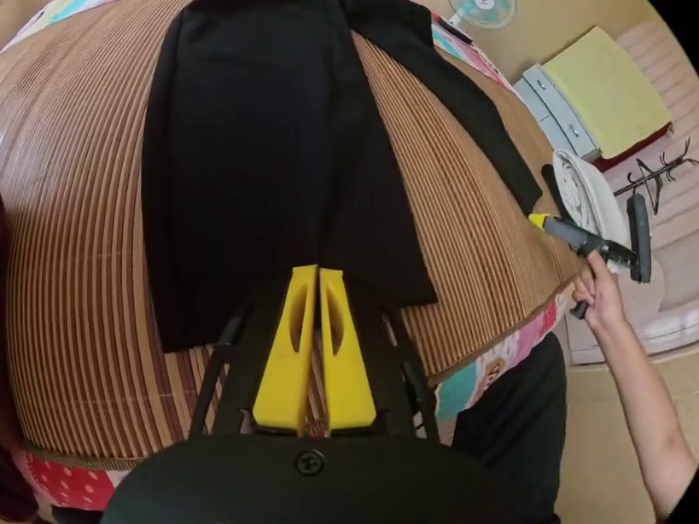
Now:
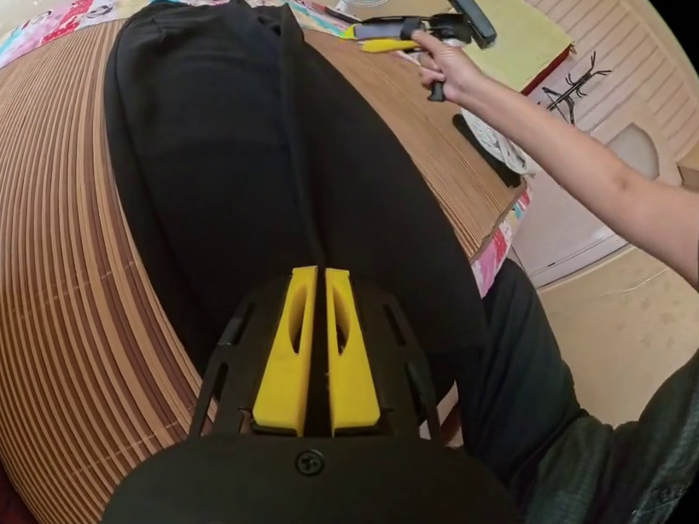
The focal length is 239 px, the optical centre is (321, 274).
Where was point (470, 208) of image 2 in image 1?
[531, 272]
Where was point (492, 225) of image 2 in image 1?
[547, 295]
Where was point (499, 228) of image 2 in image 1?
[554, 299]
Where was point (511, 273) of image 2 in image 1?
[549, 349]
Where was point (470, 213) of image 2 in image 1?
[529, 277]
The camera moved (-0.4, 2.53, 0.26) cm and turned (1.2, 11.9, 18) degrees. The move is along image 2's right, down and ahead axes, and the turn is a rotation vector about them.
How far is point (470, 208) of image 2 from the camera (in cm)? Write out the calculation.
Match in image 1: (531, 272)
Lens distortion: too large to triangulate
Estimated depth ≈ 39.6 cm
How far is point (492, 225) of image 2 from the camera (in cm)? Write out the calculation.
Match in image 1: (547, 295)
Lens distortion: too large to triangulate
Estimated depth ≈ 42.7 cm
